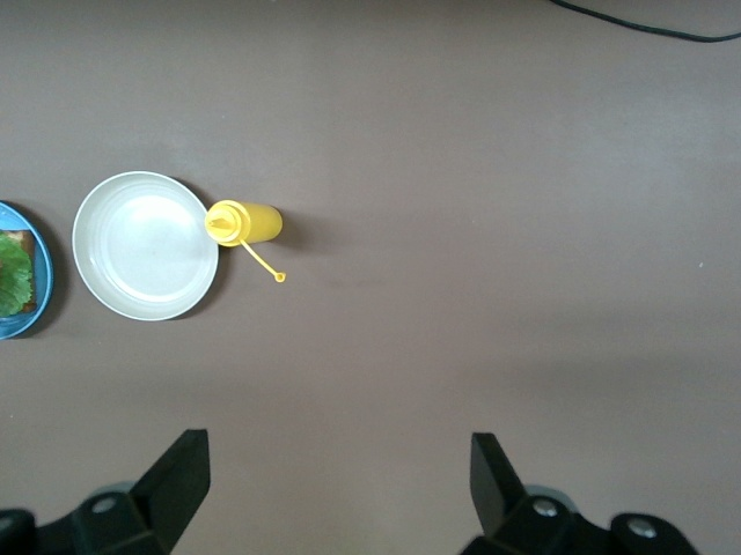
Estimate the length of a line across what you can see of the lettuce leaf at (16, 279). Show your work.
Real span ≈ 9.6 cm
Opposite edges: (16, 242), (16, 312)
Span in the image = 312 - 242 = 70 px
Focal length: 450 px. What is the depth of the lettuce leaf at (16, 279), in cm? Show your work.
Depth = focal length · real span / span in the image = 450 · 9.6 / 70 = 61.7 cm
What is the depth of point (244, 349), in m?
0.628
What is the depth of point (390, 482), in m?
0.645
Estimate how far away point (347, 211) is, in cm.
59.1
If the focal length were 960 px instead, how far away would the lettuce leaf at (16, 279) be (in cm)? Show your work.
Depth = focal length · real span / span in the image = 960 · 9.6 / 70 = 131.7 cm
